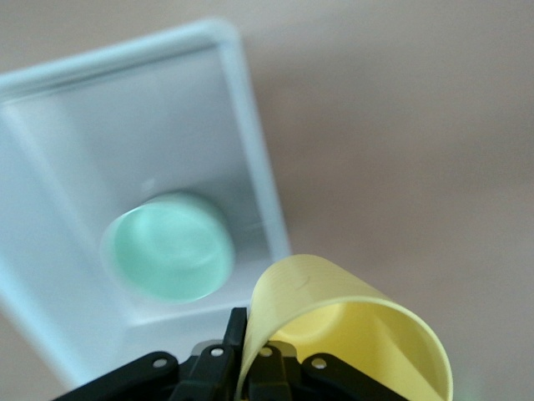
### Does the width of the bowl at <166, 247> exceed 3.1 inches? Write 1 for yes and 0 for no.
1

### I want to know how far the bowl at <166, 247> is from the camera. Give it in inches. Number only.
14.5

